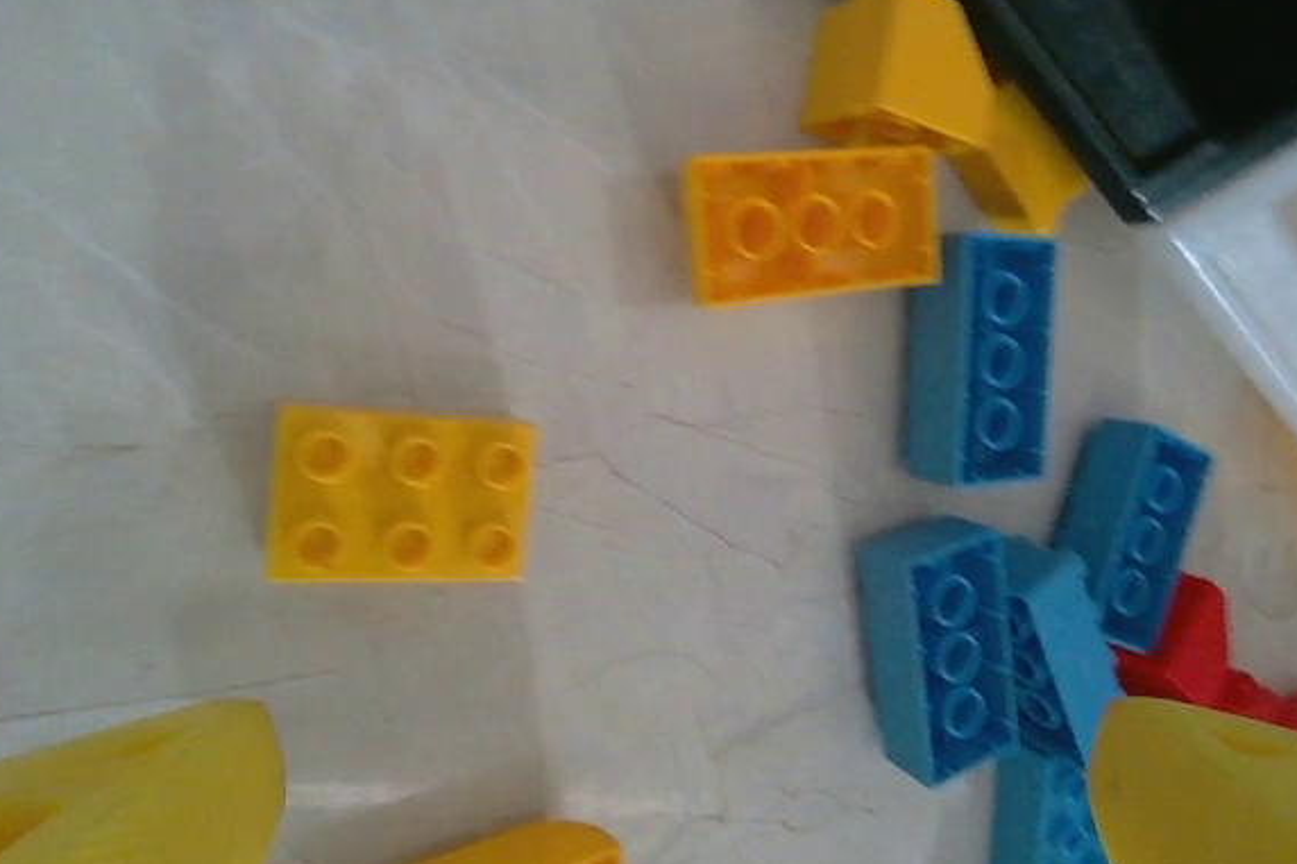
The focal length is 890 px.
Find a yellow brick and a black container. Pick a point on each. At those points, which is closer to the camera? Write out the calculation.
Yellow brick: pixel (402, 493), depth ≈ 16.6 cm
Black container: pixel (1168, 1), depth ≈ 20.5 cm
Depths: 16.6 < 20.5
Closer to the camera: yellow brick
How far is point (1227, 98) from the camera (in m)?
0.21
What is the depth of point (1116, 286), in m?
0.28
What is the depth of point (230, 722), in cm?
8.4
